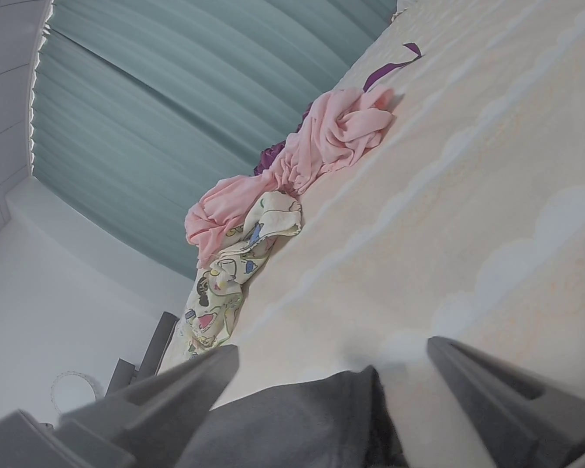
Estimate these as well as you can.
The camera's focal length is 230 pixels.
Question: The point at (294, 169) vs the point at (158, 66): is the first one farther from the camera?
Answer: Nope.

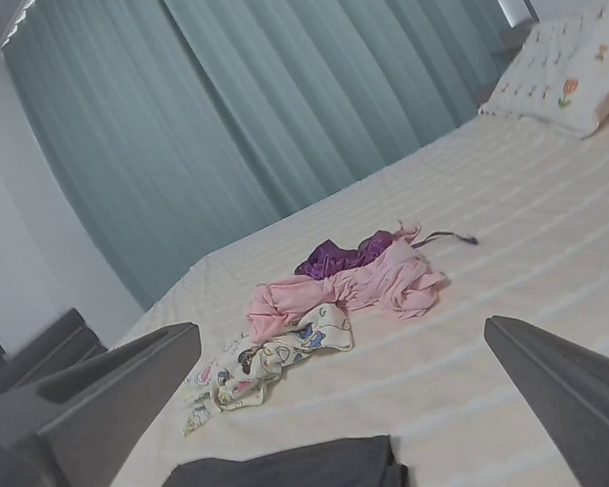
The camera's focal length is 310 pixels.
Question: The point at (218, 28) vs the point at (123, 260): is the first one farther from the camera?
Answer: Nope.

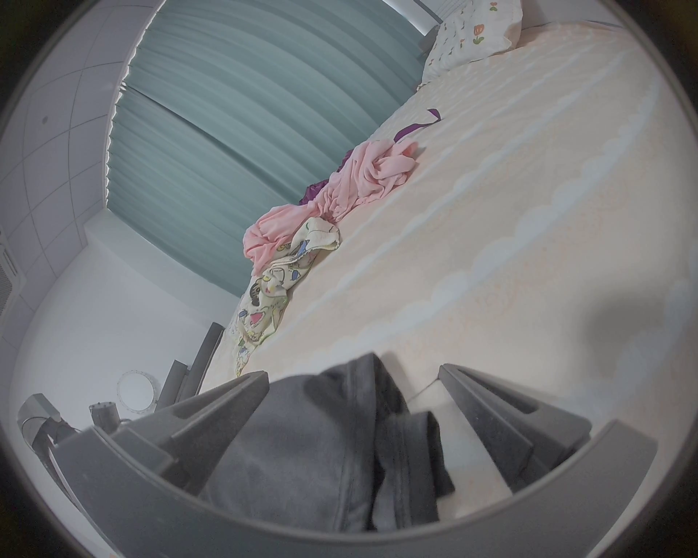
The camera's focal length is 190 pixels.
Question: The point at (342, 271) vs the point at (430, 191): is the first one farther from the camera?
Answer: Yep.

